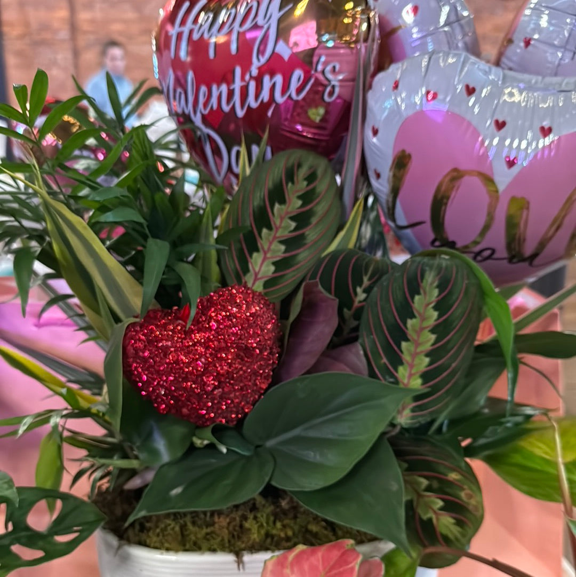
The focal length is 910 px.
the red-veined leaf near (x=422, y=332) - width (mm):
60
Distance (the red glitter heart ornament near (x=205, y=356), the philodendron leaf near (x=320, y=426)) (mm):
71
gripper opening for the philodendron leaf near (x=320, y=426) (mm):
56
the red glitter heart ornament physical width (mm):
84
